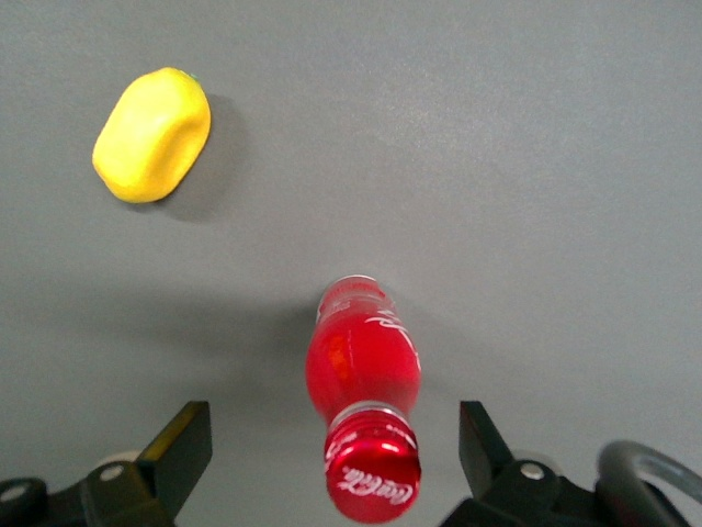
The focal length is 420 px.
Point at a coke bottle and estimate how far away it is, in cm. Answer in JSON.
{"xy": [364, 376], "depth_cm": 14.5}
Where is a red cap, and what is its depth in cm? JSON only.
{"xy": [374, 472], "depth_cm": 10.9}
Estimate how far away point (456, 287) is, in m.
0.294
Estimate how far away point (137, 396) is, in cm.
29.2
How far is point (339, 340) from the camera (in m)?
0.163
